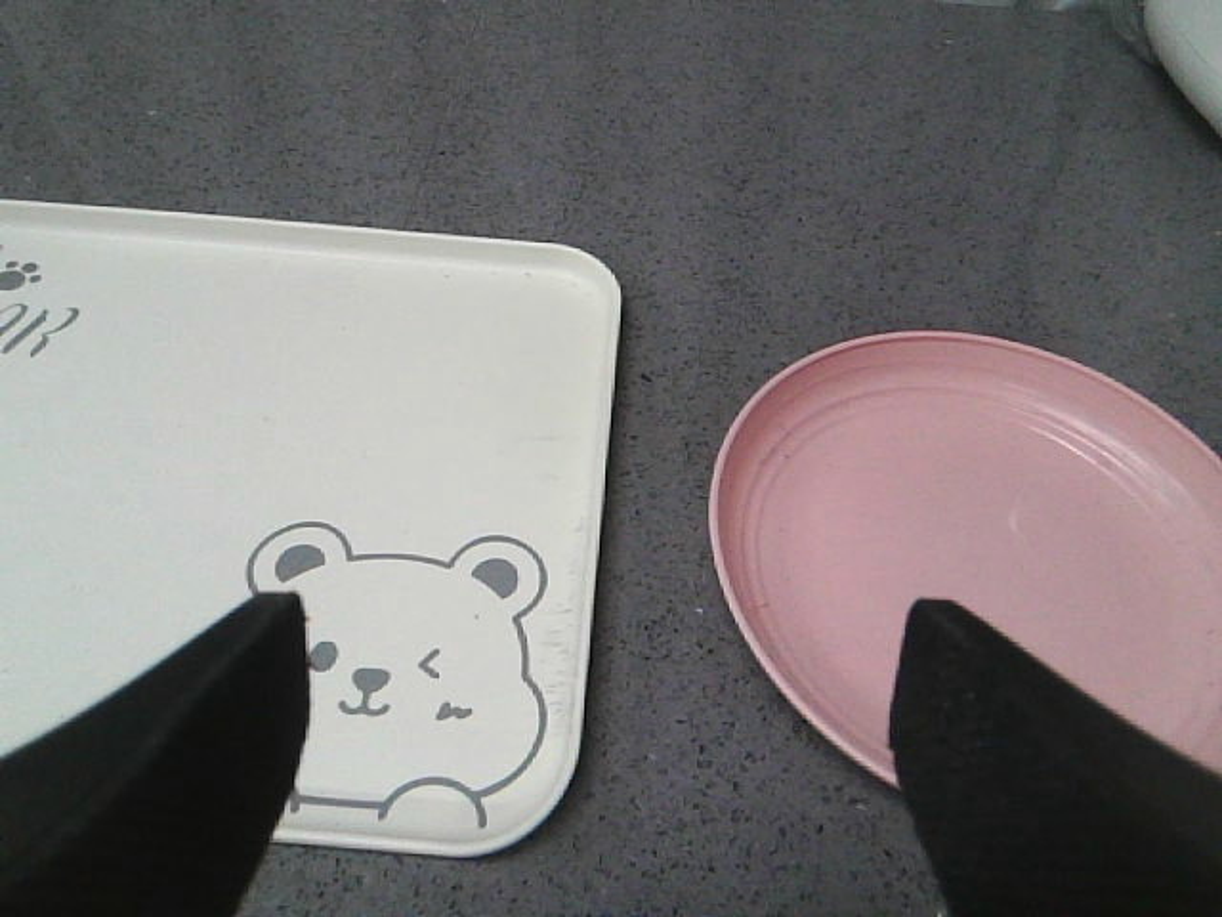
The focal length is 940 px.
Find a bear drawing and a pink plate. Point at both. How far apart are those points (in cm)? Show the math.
Bear drawing: pixel (426, 698), depth ≈ 30.6 cm
Pink plate: pixel (982, 472), depth ≈ 37.0 cm
Difference across the image ≈ 21.6 cm
Depth difference = 37.0 − 30.6 = 6.4 cm
Total distance = √(difference across the image² + depth difference²) = √(21.6² + 6.4²) = 22.5 cm
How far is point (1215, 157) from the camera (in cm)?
53.0
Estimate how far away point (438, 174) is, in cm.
49.0
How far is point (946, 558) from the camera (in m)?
0.347
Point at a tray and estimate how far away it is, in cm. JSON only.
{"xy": [350, 419], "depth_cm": 37.8}
